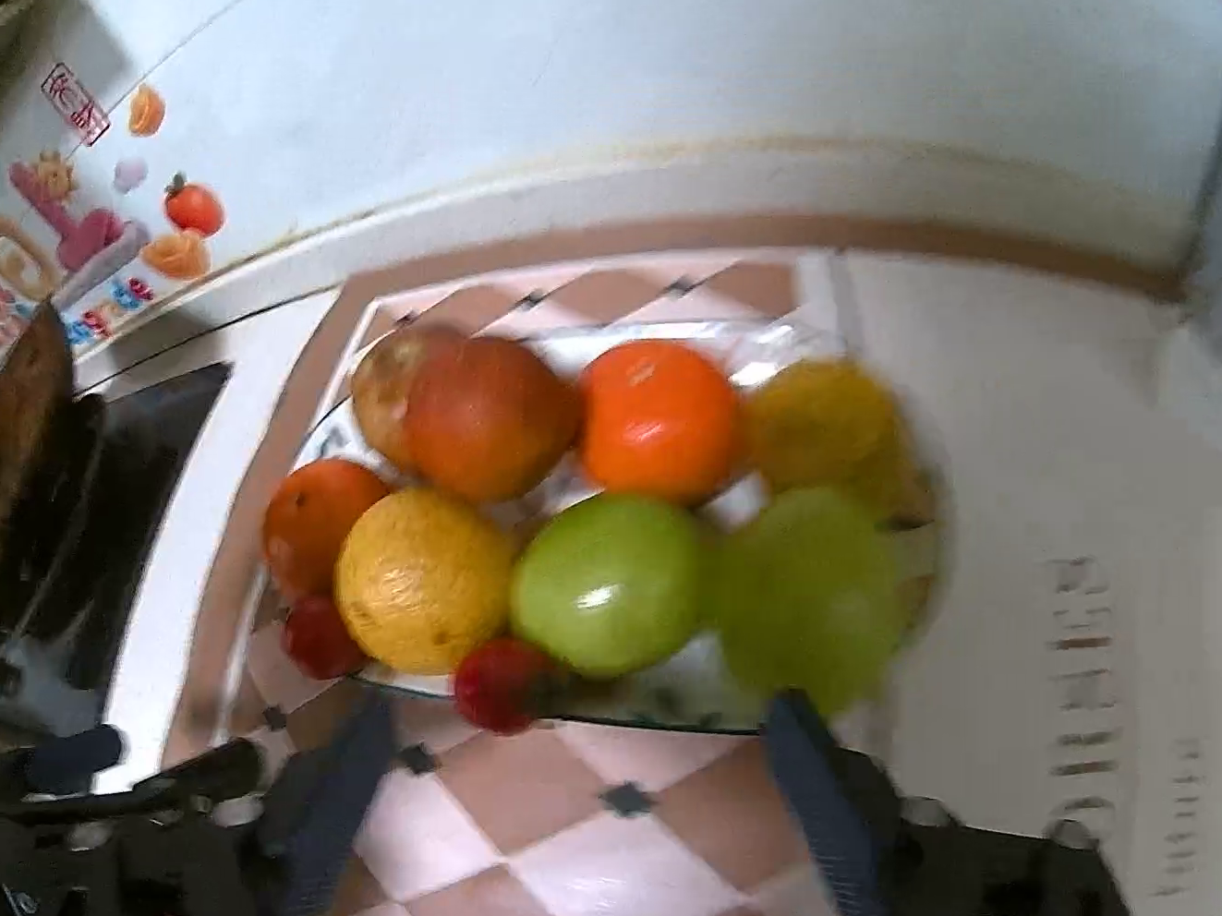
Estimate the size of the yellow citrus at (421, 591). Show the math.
Actual span ≈ 5.7 cm
Edges: (385, 664), (465, 504)
Span in pixels = sqrt((465 - 385)^2 + (664 - 504)^2) = 179 px
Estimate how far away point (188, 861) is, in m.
0.059
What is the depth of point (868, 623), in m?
0.120
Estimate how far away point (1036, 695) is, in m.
0.150
